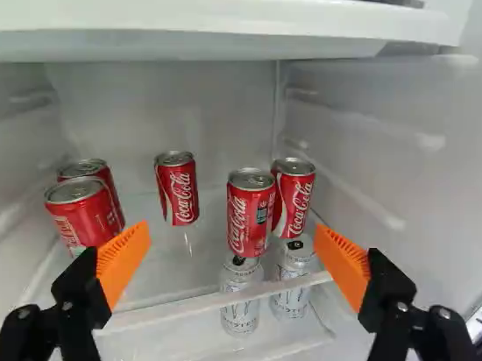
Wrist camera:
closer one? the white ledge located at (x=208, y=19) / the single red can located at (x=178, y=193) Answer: the white ledge
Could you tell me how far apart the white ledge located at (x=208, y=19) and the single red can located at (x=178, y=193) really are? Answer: approximately 22.9 cm
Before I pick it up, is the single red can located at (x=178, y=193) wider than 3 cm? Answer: yes
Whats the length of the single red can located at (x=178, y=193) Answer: approximately 11.4 cm
